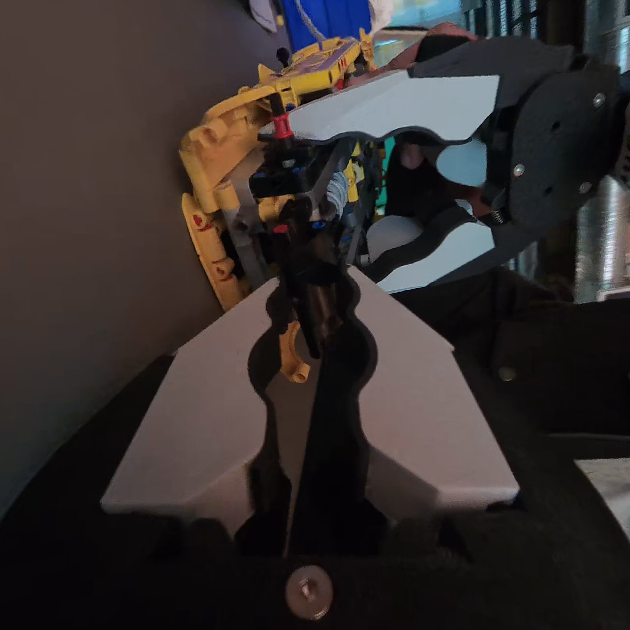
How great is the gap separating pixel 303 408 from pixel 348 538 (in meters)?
0.086

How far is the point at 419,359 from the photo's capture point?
93mm

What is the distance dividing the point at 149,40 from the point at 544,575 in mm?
192

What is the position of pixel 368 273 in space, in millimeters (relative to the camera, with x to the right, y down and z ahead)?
(28, -22, 214)

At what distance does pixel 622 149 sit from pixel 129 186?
0.210m

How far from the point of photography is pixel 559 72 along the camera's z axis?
16.7cm

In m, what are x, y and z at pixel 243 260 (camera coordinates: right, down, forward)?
(-0.030, -0.023, 0.168)

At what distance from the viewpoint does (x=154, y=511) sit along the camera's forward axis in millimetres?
63

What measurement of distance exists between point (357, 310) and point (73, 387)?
70mm

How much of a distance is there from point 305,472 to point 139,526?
20.8 cm

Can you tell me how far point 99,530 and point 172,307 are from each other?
0.086 metres

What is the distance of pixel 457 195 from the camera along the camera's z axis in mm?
231

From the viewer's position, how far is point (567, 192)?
0.200 metres

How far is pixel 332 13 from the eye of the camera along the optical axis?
1.583 feet

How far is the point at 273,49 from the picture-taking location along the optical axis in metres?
0.385

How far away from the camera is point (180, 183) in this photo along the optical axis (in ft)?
0.516

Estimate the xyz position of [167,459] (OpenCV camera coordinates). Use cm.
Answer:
(-2.6, 2.5, 7.0)

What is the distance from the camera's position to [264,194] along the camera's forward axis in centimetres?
15.0
